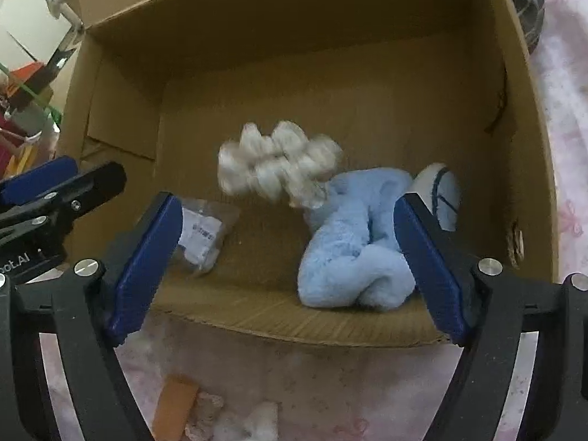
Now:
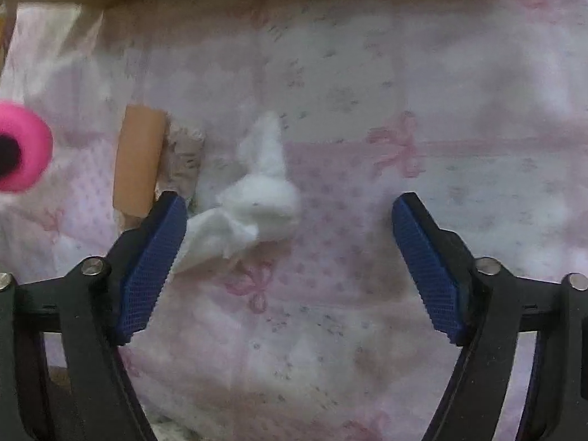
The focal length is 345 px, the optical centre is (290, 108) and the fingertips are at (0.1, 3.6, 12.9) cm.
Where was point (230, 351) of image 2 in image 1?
out of view
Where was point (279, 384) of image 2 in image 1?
out of view
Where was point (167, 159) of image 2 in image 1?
[195, 413]
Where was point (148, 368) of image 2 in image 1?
out of view
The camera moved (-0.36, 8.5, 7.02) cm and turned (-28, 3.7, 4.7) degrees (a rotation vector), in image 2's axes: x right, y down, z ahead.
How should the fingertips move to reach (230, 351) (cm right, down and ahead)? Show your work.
Match in image 1: out of view, so can't triangulate
Estimated depth ≈ 12.7 cm
Right of the camera ≈ -2.8 cm
Down from the camera ≈ 11.1 cm
Offset = (right, down, depth) − fingertips = (-2.8, 11.1, 12.7) − (0.1, 3.6, 12.9) = (-2.9, 7.5, -0.2) cm
Would the fingertips close on that exact spot? no
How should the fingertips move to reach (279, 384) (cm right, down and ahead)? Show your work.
Match in image 1: out of view, so can't triangulate
Estimated depth ≈ 11.5 cm
Right of the camera ≈ -0.5 cm
Down from the camera ≈ 12.0 cm
Offset = (right, down, depth) − fingertips = (-0.5, 12.0, 11.5) − (0.1, 3.6, 12.9) = (-0.6, 8.4, -1.4) cm
Would the fingertips close on that exact spot? no
